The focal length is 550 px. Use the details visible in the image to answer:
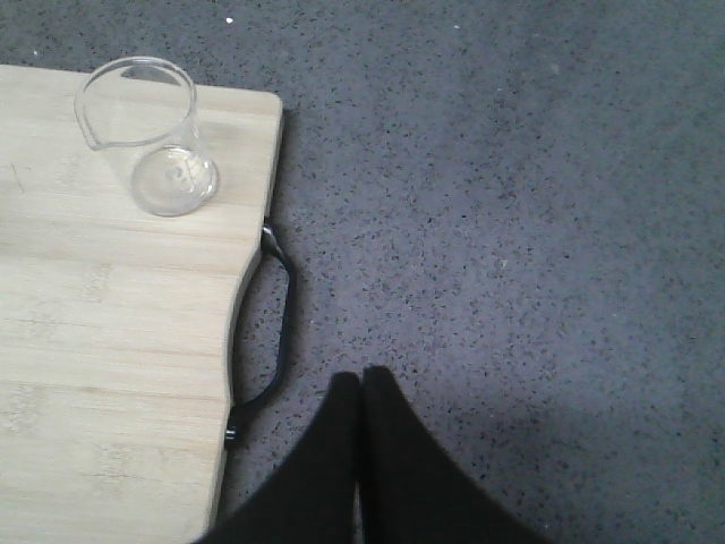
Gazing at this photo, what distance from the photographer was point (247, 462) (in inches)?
9.62

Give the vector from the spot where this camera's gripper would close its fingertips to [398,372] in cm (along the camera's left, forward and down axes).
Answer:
(-1.4, 15.1, 2.2)

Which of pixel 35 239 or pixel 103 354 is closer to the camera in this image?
pixel 103 354

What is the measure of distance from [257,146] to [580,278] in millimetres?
189

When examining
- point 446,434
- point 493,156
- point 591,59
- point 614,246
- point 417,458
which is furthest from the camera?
point 591,59

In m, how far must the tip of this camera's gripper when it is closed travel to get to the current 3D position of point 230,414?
0.140

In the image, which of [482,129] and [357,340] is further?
[482,129]

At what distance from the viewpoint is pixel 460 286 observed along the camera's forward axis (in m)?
0.293

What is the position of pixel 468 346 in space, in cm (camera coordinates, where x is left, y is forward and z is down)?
(-5.1, 27.8, 4.3)

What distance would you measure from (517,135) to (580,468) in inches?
7.63

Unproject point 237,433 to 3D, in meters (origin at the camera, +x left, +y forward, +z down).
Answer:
(0.055, 0.237, 0.074)

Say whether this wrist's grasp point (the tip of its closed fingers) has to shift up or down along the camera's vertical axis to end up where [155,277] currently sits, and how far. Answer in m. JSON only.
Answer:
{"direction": "up", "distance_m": 0.024}

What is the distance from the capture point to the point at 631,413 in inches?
10.57

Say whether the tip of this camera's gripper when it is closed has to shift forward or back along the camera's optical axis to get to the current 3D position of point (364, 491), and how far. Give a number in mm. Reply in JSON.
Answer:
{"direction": "back", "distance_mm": 17}

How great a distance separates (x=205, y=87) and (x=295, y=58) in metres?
0.070

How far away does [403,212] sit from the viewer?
12.26 inches

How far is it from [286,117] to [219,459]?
20.1 cm

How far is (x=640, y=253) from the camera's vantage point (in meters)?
0.311

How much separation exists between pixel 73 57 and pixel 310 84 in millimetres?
147

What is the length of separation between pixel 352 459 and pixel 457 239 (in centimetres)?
23.3

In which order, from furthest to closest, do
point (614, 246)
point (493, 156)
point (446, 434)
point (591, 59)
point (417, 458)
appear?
point (591, 59), point (493, 156), point (614, 246), point (446, 434), point (417, 458)

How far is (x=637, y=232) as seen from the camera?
317 mm

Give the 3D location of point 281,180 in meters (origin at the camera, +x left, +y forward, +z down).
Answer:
(0.049, 0.315, -0.045)

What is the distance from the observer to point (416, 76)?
1.184 ft

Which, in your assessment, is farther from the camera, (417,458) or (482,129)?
(482,129)

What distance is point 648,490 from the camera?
0.253 meters

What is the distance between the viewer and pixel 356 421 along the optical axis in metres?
0.092
